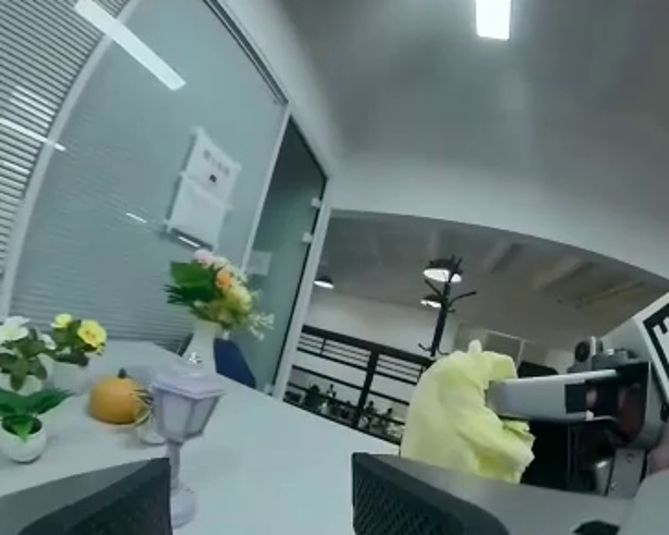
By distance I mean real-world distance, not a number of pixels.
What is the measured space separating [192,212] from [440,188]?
2.129m

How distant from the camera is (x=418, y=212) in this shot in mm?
2500

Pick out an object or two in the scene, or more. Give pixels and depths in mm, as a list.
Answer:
- lamp [181, 420]: 202 mm

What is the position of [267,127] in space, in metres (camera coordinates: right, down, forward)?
(-0.381, -0.883, 1.650)

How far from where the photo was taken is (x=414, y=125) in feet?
9.031

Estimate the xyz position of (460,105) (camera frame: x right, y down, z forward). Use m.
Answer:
(1.204, -1.515, 2.481)

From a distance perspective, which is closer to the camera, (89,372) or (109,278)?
(89,372)

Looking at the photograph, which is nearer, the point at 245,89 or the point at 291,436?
the point at 291,436

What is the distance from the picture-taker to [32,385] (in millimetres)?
228

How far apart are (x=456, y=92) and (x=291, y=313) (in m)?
2.581

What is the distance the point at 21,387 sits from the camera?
206 mm

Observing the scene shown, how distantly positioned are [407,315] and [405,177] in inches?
76.50

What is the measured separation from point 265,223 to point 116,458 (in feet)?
7.256

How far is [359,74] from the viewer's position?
2484mm

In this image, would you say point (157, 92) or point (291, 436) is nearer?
point (291, 436)

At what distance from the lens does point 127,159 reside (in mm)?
834

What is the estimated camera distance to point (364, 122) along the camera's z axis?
9.523ft

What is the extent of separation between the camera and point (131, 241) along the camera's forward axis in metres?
0.884
